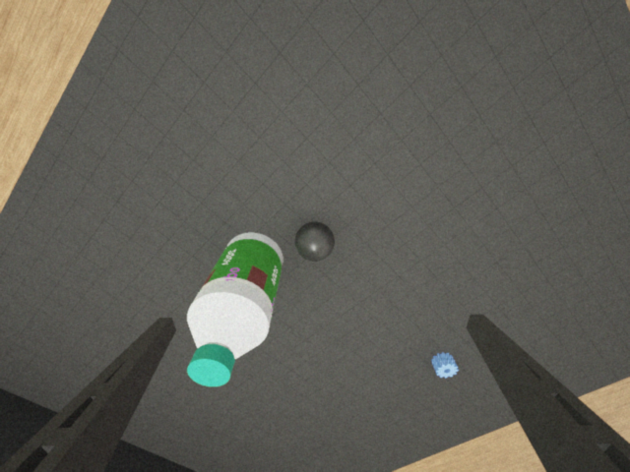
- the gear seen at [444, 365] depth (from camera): 384 mm
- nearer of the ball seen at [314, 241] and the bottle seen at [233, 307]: The bottle
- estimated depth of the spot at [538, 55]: 229 mm
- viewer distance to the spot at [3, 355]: 415 mm
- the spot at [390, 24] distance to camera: 221 mm
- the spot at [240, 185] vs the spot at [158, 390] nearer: The spot at [240, 185]
